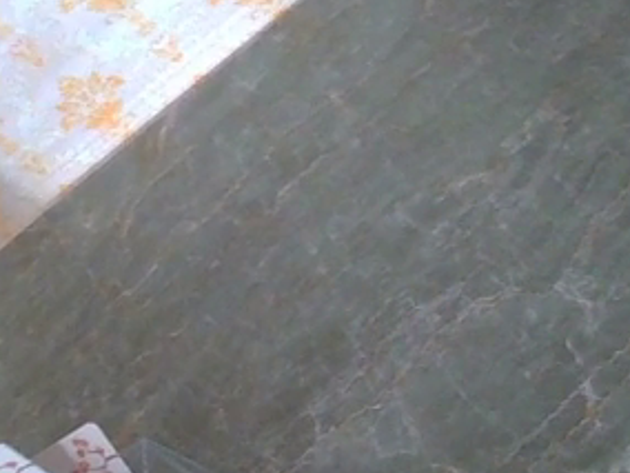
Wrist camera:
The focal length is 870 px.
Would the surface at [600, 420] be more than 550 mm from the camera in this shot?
No
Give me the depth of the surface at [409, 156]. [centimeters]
43 cm
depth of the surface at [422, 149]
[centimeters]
42 cm
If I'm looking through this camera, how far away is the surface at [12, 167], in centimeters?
64 cm
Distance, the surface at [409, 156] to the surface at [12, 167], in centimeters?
34 cm
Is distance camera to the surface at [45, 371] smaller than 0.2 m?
No
